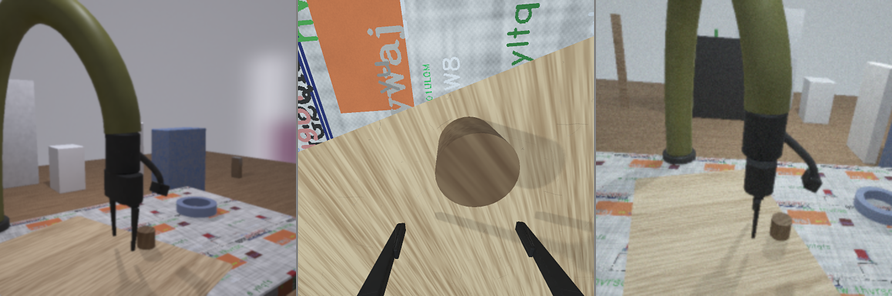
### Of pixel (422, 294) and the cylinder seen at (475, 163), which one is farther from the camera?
Pixel (422, 294).

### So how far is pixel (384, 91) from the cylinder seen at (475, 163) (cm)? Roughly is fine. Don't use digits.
Six centimetres.

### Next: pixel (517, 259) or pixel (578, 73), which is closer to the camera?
Pixel (578, 73).

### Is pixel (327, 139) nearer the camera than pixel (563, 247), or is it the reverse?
Pixel (327, 139).

